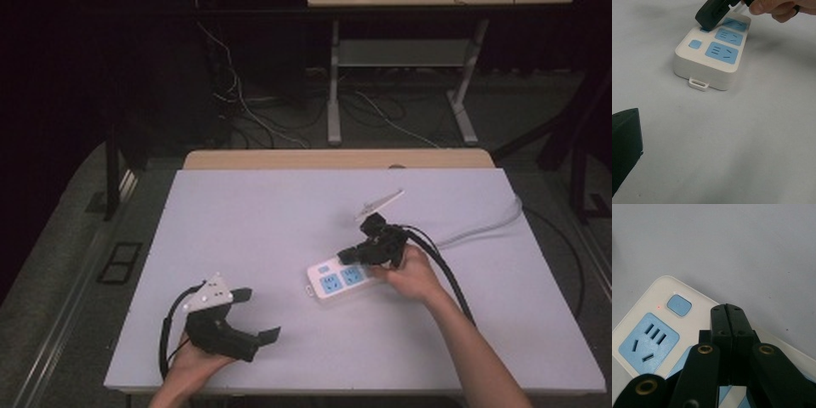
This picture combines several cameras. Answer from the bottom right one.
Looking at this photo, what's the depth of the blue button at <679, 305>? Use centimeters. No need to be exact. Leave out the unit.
13

